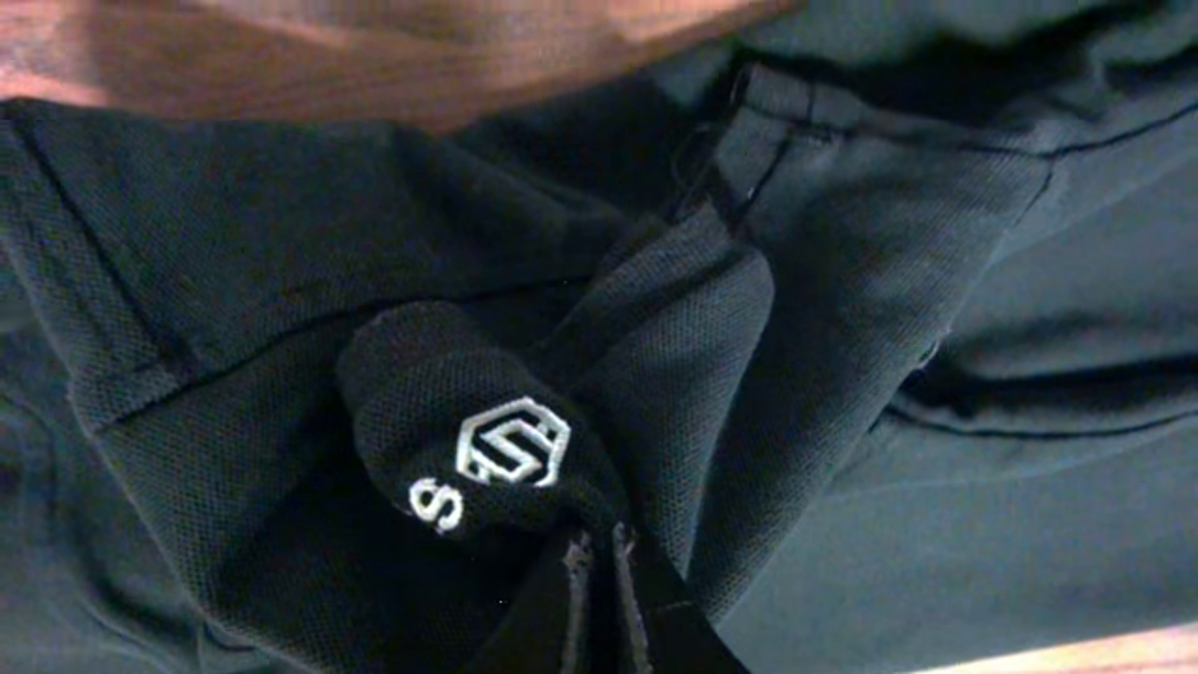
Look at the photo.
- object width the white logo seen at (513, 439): 1.6 centimeters.
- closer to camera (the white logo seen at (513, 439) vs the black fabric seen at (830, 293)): The white logo.
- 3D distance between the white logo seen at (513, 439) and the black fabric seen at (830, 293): 8.0 centimeters.
